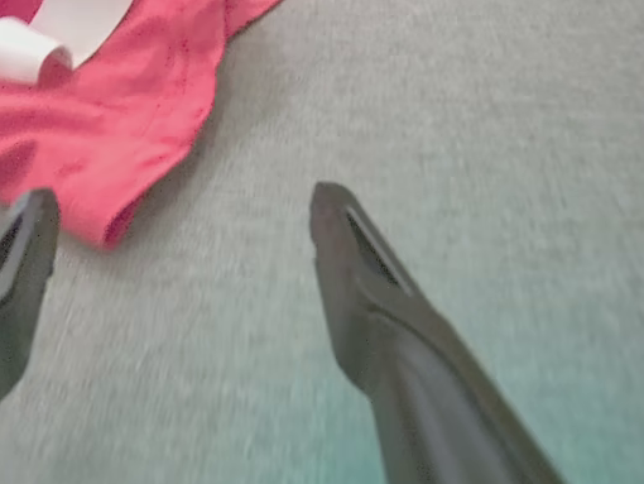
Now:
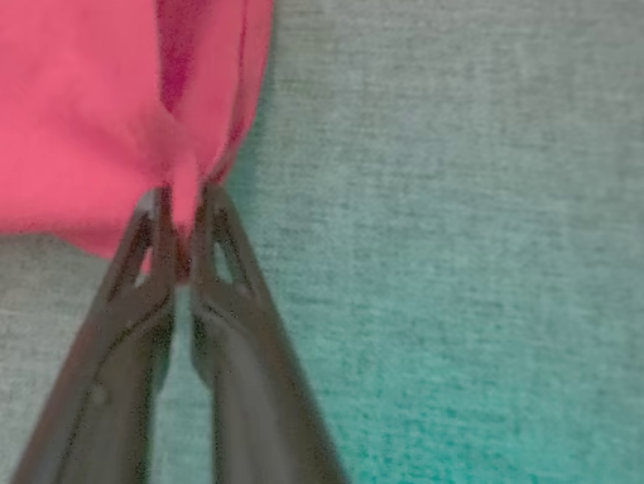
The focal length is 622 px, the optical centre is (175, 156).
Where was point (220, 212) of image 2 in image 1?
on the gripper
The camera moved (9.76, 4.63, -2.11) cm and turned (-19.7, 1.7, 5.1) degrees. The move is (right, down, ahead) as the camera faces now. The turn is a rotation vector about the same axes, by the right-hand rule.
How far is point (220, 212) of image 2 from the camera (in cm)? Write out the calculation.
Match in image 1: it moves with the camera, so can't triangulate
Depth by eye ~ 9.2 cm
